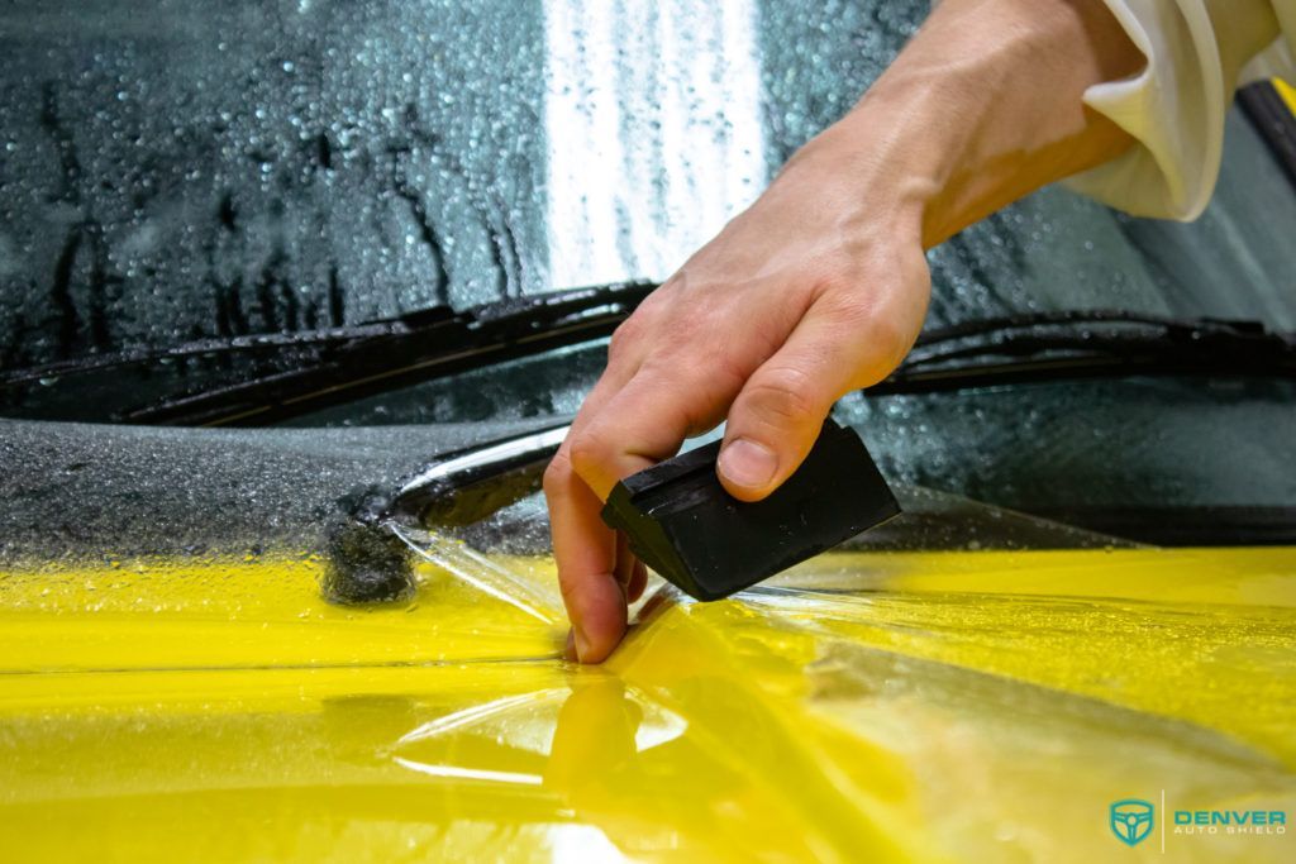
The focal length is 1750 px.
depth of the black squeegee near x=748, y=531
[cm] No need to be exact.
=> 51
